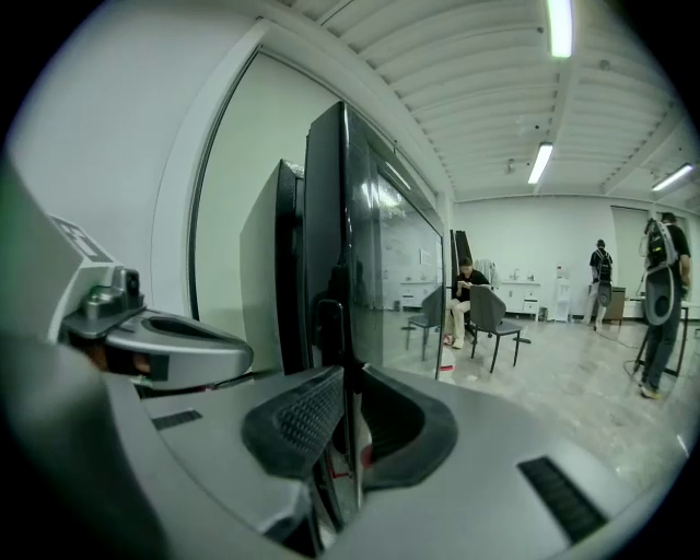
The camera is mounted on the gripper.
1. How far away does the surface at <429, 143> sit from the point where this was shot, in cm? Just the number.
199.6
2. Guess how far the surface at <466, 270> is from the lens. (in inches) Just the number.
80.5
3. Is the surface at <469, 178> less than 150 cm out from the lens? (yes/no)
No.
